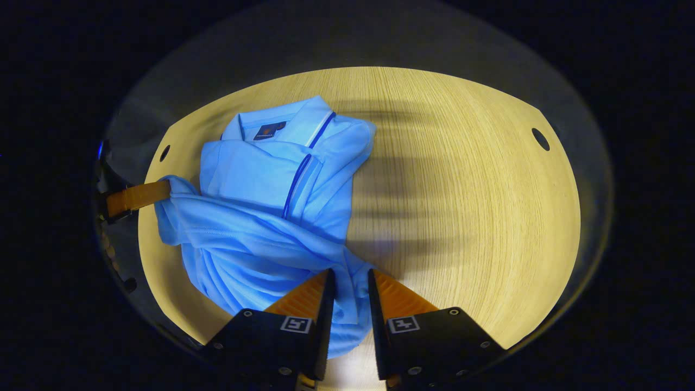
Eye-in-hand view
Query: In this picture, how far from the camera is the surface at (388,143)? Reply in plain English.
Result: Close to 6.8 inches.
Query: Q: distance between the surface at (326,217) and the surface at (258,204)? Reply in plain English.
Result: Just about 2.8 inches.
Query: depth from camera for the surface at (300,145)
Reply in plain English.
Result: I'd say 6.8 inches.
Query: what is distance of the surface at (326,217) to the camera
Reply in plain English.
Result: Looks like 6.1 inches.
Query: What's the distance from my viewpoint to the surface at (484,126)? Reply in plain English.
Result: 6.6 inches from the camera.
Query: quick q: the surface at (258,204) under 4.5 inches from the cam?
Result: no
